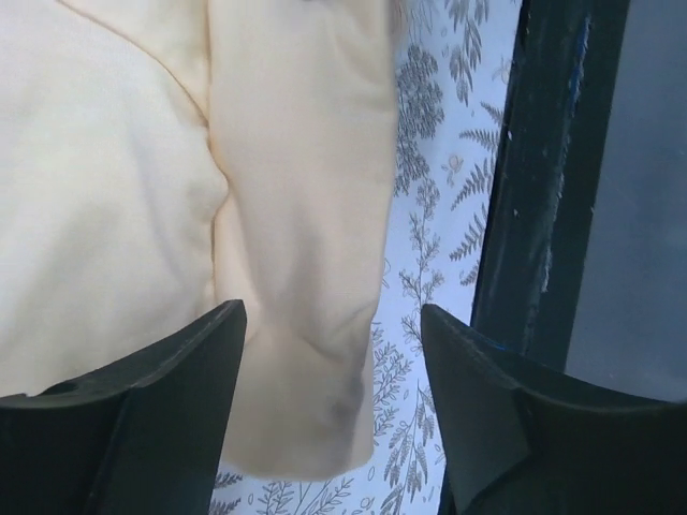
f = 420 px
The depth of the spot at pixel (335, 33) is 14 cm.
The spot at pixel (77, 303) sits 14 cm from the camera.
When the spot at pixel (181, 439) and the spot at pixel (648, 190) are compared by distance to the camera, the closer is the spot at pixel (181, 439).
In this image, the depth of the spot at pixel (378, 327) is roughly 23 cm.
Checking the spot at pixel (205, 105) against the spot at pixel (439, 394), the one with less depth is the spot at pixel (439, 394).
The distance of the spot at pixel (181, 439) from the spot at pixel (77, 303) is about 8 cm.
